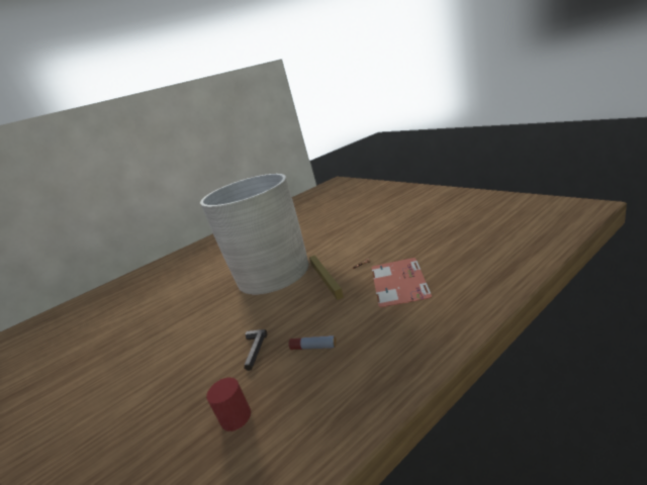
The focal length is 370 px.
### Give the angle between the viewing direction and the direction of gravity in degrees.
66

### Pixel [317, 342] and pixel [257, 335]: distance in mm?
71

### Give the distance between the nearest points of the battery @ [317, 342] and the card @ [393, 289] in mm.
62

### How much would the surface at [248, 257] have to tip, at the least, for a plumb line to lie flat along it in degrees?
2

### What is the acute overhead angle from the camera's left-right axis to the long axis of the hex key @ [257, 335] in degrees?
83

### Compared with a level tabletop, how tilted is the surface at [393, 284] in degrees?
0

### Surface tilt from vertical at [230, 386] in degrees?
89

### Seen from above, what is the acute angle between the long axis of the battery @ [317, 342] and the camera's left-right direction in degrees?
12

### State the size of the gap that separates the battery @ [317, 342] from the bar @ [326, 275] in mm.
68

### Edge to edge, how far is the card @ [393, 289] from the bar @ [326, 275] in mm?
36

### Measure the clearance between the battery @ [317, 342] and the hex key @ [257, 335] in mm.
31

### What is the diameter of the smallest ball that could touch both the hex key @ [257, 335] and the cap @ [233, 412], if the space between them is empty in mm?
37

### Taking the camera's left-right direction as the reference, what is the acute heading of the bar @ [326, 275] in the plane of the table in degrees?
72

